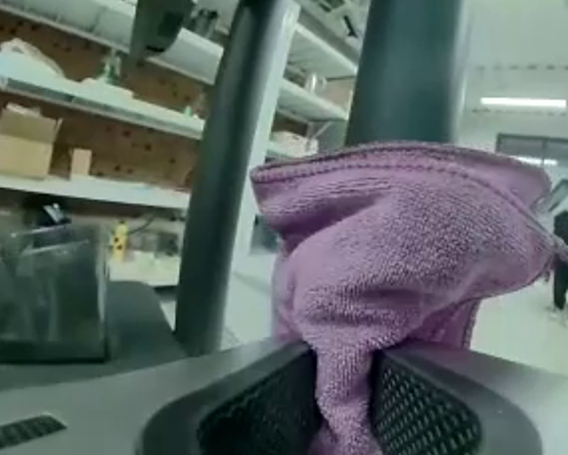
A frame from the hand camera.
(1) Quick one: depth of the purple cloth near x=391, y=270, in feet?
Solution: Around 0.3 feet
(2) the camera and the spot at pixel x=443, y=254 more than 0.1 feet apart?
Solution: Yep
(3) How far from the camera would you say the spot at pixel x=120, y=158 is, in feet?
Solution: Around 6.4 feet
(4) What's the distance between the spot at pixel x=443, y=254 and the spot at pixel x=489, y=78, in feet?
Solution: Around 15.6 feet
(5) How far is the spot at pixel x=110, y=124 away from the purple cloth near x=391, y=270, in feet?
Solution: Around 7.2 feet
